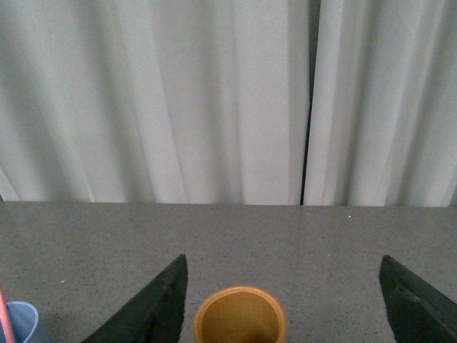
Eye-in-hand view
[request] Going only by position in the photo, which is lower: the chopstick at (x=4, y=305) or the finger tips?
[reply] the chopstick at (x=4, y=305)
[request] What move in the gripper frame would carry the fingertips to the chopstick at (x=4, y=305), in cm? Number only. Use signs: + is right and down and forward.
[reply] [-25.0, 17.7, 13.1]
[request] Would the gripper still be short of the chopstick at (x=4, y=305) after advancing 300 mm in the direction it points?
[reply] no
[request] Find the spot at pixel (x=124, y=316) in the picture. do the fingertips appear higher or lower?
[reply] higher
